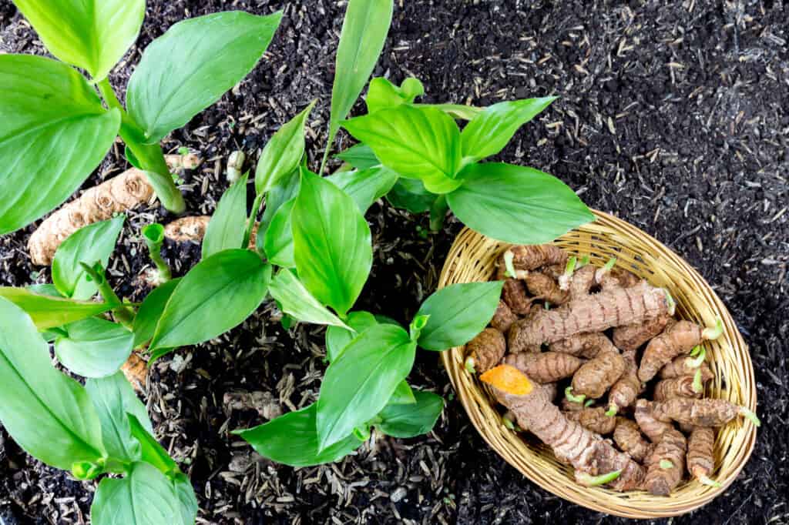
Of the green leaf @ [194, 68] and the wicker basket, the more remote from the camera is the wicker basket.
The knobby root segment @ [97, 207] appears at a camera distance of 54.3 cm.
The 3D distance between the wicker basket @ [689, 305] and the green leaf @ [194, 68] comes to 34.0 cm.
